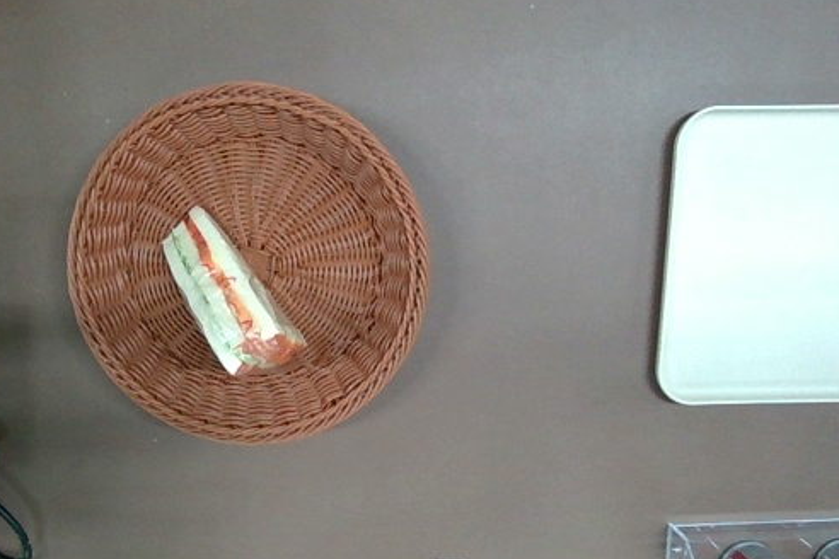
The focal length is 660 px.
Is it false that the sandwich is bigger than the round reddish-brown basket seen at (130, 183) in real life? yes
Which way should the camera pan to bring the sandwich to the centre of the view, right or left? left
Which side, right or left, should the arm veer to avoid clipping the sandwich? right
Would making a life-size cutout of the round reddish-brown basket seen at (130, 183) as large as the sandwich really is require scaling it up? no
